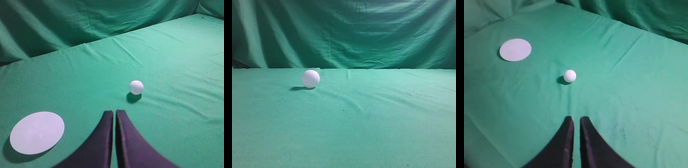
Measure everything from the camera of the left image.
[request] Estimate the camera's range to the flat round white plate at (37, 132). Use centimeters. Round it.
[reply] 41
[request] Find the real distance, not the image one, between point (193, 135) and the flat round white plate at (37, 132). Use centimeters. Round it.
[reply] 35
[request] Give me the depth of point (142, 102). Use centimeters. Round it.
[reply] 46
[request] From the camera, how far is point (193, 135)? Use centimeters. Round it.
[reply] 37
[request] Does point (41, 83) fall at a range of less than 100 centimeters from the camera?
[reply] Yes
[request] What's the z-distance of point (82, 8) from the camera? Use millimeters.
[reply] 738
